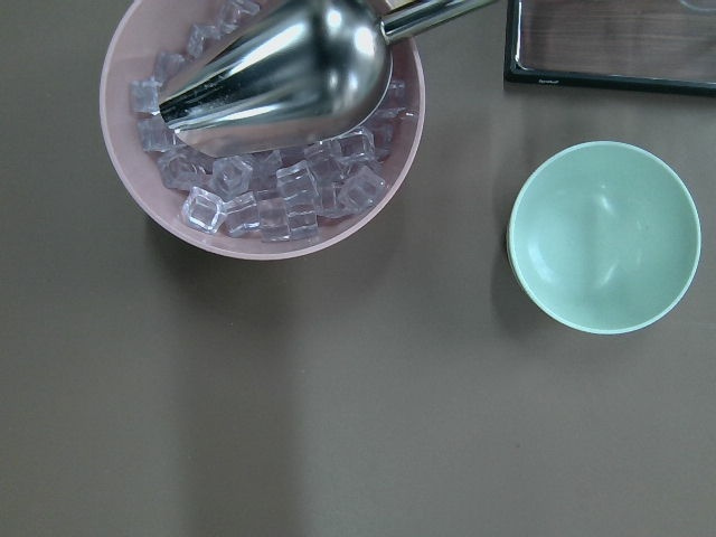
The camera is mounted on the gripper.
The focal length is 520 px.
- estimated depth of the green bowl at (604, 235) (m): 0.406
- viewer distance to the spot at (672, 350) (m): 0.414
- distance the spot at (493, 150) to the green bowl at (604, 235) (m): 0.109
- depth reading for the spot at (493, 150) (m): 0.415
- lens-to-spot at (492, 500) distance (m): 0.405
